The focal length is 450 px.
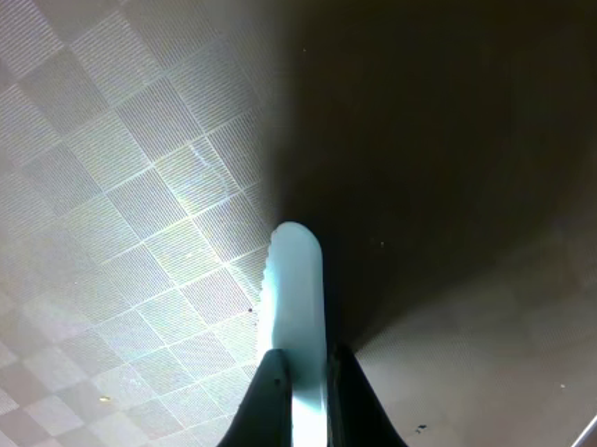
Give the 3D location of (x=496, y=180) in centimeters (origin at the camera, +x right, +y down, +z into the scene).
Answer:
(3.6, -0.8, 8.0)

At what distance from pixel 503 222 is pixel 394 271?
23 millimetres

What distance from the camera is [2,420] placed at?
0.411 ft

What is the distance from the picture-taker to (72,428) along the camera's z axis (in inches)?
4.86

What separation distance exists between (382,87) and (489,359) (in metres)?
0.06

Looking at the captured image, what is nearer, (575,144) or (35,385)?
(575,144)

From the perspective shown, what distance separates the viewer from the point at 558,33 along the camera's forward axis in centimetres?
6.9

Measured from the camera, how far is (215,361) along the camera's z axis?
0.351 ft

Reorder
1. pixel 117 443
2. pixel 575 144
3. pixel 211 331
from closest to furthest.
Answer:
pixel 575 144 → pixel 211 331 → pixel 117 443

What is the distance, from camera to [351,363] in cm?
8.8

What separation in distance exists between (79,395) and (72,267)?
0.04 meters

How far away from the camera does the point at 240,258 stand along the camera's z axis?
94 millimetres

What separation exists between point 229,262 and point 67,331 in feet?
0.15

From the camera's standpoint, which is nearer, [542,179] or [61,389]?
[542,179]

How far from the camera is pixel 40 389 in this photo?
0.388 feet

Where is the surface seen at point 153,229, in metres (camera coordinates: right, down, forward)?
(-0.030, 0.001, 0.093)

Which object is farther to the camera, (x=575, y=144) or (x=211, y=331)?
(x=211, y=331)

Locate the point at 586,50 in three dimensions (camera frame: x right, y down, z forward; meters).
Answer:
(0.046, -0.028, 0.069)

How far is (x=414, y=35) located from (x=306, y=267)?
4.7cm

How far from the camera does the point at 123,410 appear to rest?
11.8 centimetres

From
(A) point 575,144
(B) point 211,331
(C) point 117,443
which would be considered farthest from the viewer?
(C) point 117,443

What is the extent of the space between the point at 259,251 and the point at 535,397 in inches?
2.82

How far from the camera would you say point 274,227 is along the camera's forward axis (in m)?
0.09
